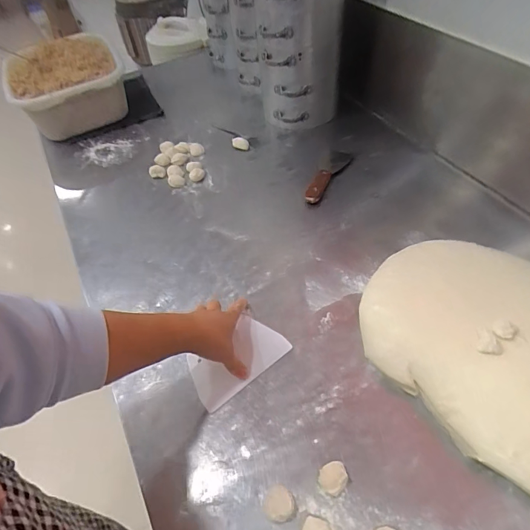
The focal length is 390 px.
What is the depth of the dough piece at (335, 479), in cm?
46.1
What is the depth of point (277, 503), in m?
0.446
